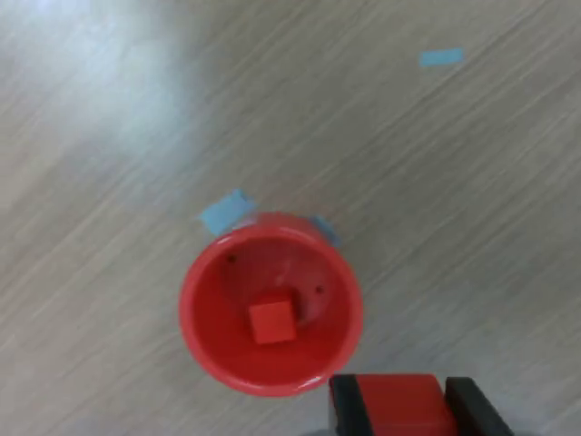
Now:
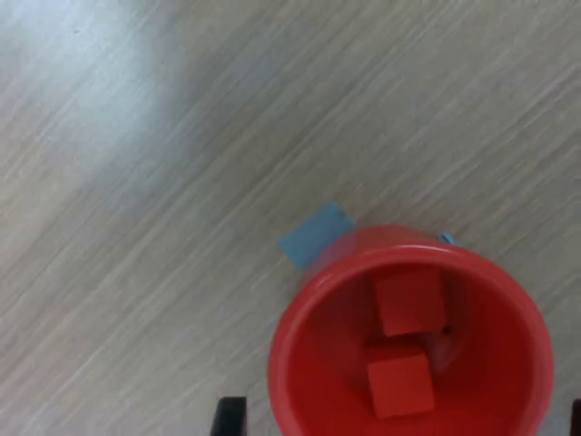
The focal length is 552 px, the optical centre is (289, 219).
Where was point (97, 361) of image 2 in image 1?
[60, 297]
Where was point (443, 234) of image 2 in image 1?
[315, 219]
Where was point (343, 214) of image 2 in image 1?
[245, 200]
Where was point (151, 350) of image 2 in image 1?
[100, 291]
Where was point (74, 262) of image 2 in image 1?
[46, 222]
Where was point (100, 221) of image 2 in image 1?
[66, 193]
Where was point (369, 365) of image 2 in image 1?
[251, 307]
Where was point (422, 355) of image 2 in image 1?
[288, 302]
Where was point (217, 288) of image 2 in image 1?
[151, 248]
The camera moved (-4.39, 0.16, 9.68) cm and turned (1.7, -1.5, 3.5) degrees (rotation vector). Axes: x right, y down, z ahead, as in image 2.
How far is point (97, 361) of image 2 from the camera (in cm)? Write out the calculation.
Match in image 1: (60, 297)
Lens distortion: small
Corrected for the turn = (60, 297) rotated by (-1.7, 1.5, -3.5) degrees = (81, 326)
Shift in y = 326 - 361 = -35 px
Pixels from centre = 326 - 219 = 107 px
Depth = (focal length * move down - pixels from centre * move ahead) / shift = (552 * 0.16 - 107 * 9.68) / (-35) = (88.32 - 1035.76) / (-35) = -947.44 / (-35) = 27.1 cm
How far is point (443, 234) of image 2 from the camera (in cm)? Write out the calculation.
Match in image 1: (315, 219)
Lens distortion: small
Corrected for the turn = (315, 219) rotated by (-1.7, 1.5, -3.5) degrees = (330, 233)
Shift in x = 330 - 443 = -113 px
Pixels from centre = 330 - 289 = 41 px
Depth = (focal length * move right - pixels from centre * move ahead) / shift = (552 * (-4.39) - 41 * 9.68) / (-113) = (-2423.28 - 396.88) / (-113) = -2820.16 / (-113) = 25.0 cm
